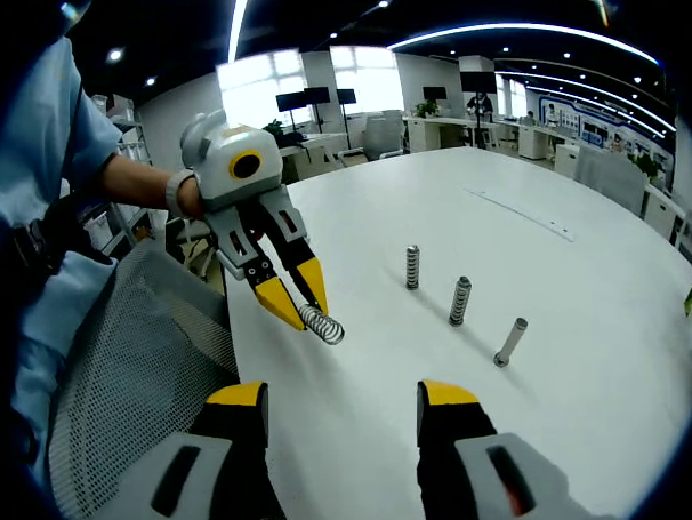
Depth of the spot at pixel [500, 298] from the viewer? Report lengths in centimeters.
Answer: The spot at pixel [500, 298] lies at roughly 25 centimeters from the camera.
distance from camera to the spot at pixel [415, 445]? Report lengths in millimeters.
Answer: In this image, the depth of the spot at pixel [415, 445] is roughly 145 millimeters.
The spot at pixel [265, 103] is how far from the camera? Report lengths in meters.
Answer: The z-distance from the camera to the spot at pixel [265, 103] is 3.58 meters.
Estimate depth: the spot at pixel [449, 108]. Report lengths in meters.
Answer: From the lens, the spot at pixel [449, 108] is about 4.57 meters away.
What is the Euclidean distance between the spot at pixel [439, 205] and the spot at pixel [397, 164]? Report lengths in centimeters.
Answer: The distance of the spot at pixel [439, 205] from the spot at pixel [397, 164] is about 41 centimeters.
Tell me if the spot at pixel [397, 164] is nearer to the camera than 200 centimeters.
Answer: yes
